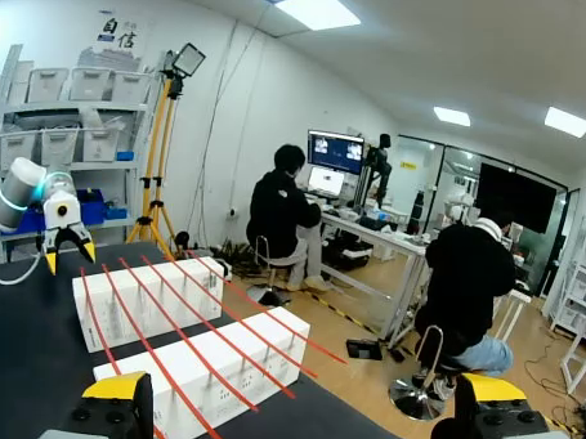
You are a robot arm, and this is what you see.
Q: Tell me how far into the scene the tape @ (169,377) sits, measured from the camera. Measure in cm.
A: Estimated at 20.7 cm.
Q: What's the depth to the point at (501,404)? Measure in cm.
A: The point at (501,404) sits about 5.0 cm away.
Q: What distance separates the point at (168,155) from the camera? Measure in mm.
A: Close to 2326 mm.
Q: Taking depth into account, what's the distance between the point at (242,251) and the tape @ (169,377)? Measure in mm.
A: 2764 mm
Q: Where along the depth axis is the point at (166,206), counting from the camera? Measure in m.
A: It's 2.464 m away.
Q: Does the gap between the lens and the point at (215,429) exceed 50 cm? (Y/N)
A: N
